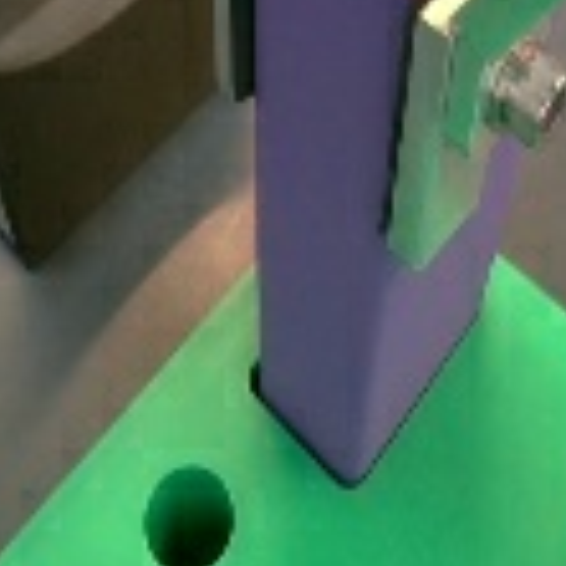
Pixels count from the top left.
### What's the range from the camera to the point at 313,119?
around 0.143 m

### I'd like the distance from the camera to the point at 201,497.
around 0.211 m

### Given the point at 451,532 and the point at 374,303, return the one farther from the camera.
the point at 451,532

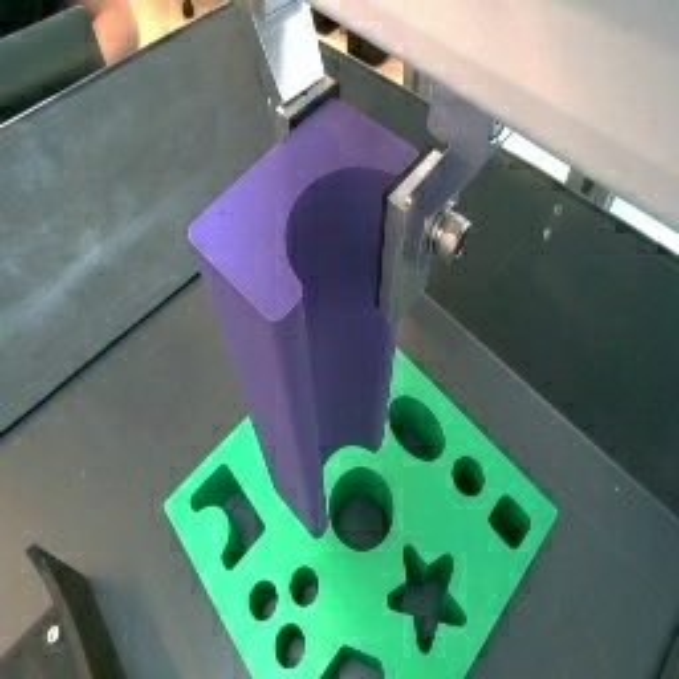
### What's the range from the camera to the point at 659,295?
around 0.320 m

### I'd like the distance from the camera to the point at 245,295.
around 0.103 m

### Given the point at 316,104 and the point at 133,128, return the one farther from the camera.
the point at 133,128

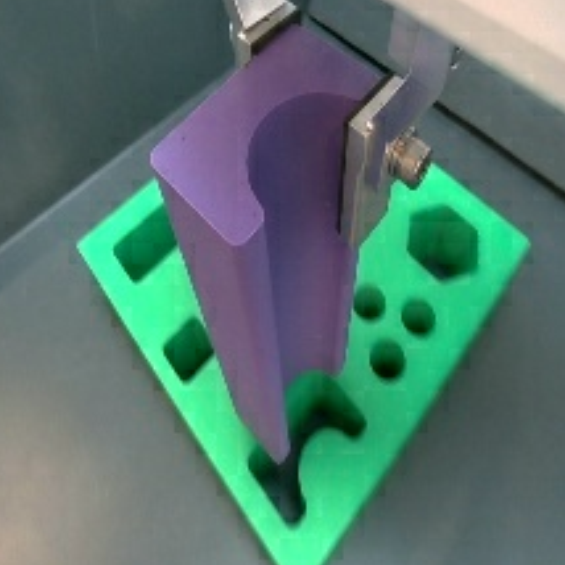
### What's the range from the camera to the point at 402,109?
around 0.105 m

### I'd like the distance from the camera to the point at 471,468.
around 0.266 m

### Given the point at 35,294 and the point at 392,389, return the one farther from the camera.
the point at 35,294

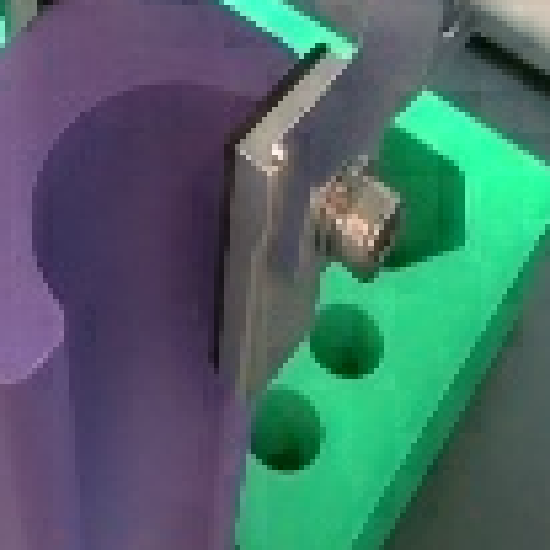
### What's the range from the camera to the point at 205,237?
around 0.133 m

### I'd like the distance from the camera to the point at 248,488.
around 0.214 m

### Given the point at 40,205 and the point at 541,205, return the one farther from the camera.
the point at 541,205

